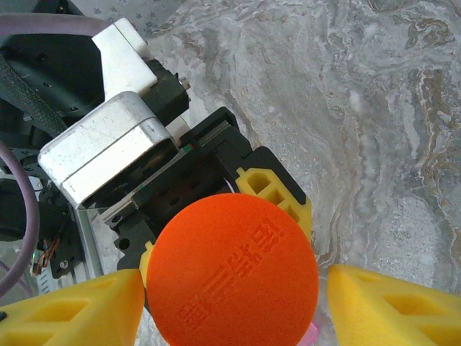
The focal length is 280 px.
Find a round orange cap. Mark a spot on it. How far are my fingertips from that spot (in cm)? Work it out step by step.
Where the fingertips would meet: pixel (234, 279), depth ≈ 9.3 cm
Round orange cap: pixel (233, 274), depth ≈ 7.8 cm
Ahead = object depth − fingertip depth = 7.8 − 9.3 = -1.5 cm
Right of the fingertips ≈ -0.1 cm
Down from the fingertips ≈ -0.7 cm
Distance = √(ahead² + right² + down²) = √((-1.5)² + (-0.1)² + (-0.7)²) = 1.7 cm
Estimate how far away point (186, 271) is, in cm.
7.9
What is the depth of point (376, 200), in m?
0.315
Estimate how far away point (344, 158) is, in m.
0.346
